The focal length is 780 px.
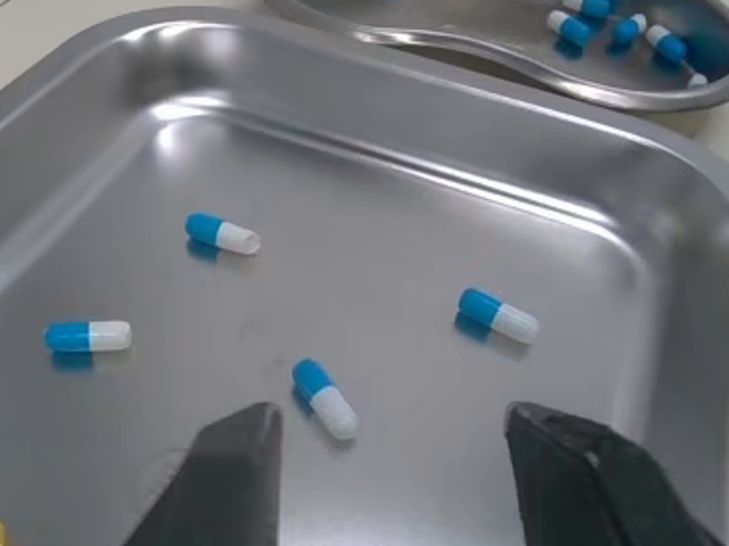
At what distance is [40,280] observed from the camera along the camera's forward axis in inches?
7.96

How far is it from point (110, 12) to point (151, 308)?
151mm

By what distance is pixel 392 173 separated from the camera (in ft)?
0.814

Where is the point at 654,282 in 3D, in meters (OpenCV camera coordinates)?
(0.077, 0.003, 0.212)

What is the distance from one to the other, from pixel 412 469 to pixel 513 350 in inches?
1.82

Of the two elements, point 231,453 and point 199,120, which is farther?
point 199,120

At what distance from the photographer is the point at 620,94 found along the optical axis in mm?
255

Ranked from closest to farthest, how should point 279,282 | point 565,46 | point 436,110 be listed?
point 279,282 → point 436,110 → point 565,46

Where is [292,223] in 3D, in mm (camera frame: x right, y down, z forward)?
(-21, -14, 227)

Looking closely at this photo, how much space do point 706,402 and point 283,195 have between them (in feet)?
0.419

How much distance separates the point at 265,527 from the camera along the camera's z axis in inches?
2.82

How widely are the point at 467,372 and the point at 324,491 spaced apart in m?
0.049

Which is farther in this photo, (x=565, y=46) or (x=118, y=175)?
(x=565, y=46)

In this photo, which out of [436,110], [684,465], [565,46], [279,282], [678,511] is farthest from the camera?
[565,46]

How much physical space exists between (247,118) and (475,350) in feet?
0.373

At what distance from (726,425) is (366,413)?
77 millimetres

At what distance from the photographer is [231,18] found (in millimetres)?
261

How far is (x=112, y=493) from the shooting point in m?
0.160

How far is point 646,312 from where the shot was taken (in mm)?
206

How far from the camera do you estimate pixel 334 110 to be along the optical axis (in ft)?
0.841

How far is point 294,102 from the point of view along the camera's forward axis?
259 mm

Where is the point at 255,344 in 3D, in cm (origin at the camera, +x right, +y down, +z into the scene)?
(-2.7, 1.8, 19.3)
